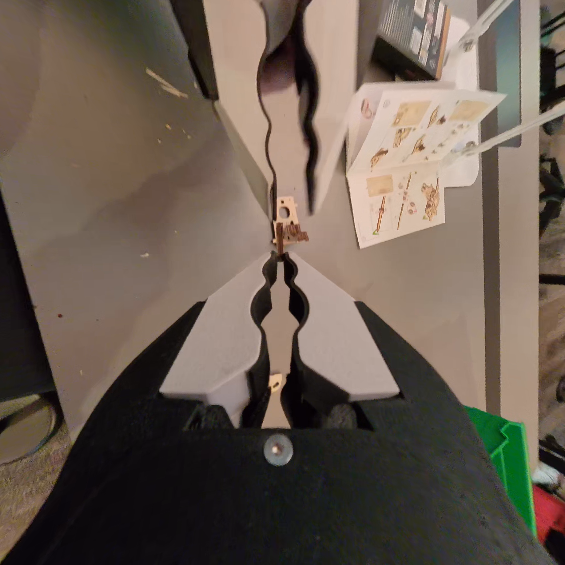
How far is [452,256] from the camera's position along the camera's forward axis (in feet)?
1.252

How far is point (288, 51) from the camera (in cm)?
14.7

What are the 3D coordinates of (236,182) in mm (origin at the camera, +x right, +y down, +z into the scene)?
(-44, -98, 238)

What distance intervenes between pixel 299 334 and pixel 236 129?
10.7 cm

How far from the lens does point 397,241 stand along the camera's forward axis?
0.332m

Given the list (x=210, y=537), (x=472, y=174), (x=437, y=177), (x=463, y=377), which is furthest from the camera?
(x=463, y=377)

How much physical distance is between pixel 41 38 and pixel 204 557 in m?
0.300

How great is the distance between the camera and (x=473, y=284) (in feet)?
1.344

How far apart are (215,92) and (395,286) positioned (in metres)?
0.305

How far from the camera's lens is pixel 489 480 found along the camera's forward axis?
0.050 meters

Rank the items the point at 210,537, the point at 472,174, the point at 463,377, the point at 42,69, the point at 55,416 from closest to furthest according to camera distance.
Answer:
the point at 210,537, the point at 42,69, the point at 472,174, the point at 463,377, the point at 55,416

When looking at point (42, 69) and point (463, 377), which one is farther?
point (463, 377)

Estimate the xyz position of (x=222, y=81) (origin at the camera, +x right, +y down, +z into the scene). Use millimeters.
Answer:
(-28, -94, 113)

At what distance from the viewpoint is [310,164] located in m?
0.143

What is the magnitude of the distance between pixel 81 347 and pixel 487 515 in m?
0.250

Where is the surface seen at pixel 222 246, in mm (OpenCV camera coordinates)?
(-57, -36, 238)

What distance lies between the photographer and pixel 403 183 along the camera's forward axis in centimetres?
32.1

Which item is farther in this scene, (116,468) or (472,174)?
(472,174)

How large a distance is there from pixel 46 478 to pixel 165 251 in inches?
39.93

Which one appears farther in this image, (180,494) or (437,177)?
(437,177)

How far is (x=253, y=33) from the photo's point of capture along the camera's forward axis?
0.353 ft

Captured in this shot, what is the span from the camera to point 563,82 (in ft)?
5.632
